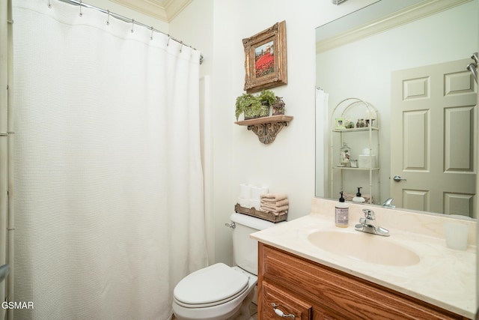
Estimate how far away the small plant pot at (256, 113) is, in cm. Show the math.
Opposite edges: (243, 113), (269, 109)
Actual span: about 18.5 cm
Apparent span = sqrt((269 - 243)^2 + (113 - 109)^2) = 26 px
Focal length: about 220 px
Depth = focal length * actual span / apparent span = 220 * 18.5 / 26 = 156.5 cm
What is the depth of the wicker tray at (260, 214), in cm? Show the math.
Opposite edges: (234, 209), (287, 219)
Actual span: about 36.4 cm
Apparent span = sqrt((287 - 234)^2 + (219 - 209)^2) = 54 px
Depth = focal length * actual span / apparent span = 220 * 36.4 / 54 = 148.3 cm
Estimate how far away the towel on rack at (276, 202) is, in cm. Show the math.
Opposite edges: (260, 201), (289, 201)
Actual span: about 18.8 cm
Apparent span = 289 - 260 = 29 px
Depth = focal length * actual span / apparent span = 220 * 18.8 / 29 = 142.6 cm
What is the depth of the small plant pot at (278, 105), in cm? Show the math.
Opposite edges: (278, 96), (278, 115)
Actual span: about 12.9 cm
Apparent span = 115 - 96 = 19 px
Depth = focal length * actual span / apparent span = 220 * 12.9 / 19 = 149.4 cm
